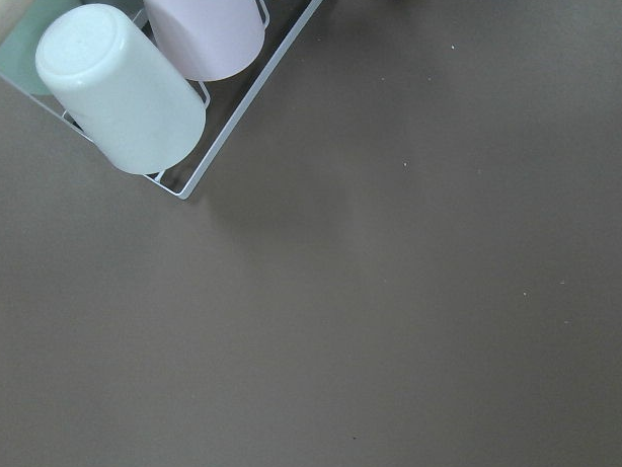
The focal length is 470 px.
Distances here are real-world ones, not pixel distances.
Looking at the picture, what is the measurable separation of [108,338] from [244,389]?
0.121 metres

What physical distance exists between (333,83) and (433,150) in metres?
0.103

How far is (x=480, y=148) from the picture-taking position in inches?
15.23

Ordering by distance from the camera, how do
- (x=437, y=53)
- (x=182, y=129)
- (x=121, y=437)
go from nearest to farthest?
(x=182, y=129), (x=121, y=437), (x=437, y=53)

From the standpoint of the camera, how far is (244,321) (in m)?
0.381

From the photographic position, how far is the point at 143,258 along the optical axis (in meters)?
0.398

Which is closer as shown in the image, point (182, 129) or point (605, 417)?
point (182, 129)

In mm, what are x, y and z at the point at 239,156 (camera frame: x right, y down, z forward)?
(-61, -66, 405)

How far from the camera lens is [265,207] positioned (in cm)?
39.5

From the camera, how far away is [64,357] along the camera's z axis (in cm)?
39.0

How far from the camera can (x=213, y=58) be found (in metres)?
0.307

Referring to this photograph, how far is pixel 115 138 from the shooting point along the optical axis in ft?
0.934

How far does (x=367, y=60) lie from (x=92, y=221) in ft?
0.900

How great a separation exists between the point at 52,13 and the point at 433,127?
28.5cm

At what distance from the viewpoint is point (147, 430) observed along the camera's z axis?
37.4 centimetres

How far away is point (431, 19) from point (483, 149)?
0.124 metres

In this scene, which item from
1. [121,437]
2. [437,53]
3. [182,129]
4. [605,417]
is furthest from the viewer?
[437,53]

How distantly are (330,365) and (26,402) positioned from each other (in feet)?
0.830

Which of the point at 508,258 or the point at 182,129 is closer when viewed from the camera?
the point at 182,129

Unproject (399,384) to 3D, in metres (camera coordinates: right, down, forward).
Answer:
(0.068, 0.117, 0.362)

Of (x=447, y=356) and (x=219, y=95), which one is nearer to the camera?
(x=447, y=356)

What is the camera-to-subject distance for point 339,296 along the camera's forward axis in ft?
1.238

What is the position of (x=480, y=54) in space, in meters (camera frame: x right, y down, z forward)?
(0.144, -0.152, 0.400)
